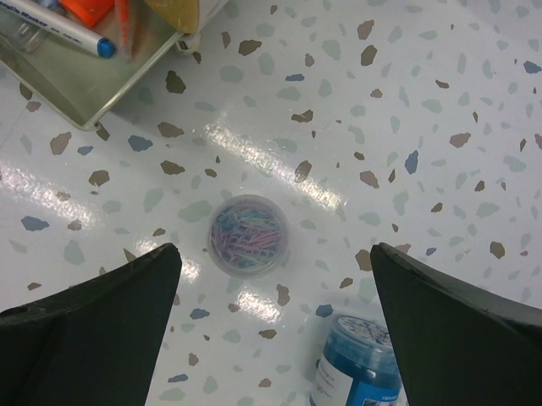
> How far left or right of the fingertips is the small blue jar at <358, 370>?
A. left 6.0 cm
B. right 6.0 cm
B. right 6.0 cm
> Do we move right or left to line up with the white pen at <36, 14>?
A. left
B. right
A. left
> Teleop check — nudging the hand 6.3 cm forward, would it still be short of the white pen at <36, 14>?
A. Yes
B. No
A. Yes
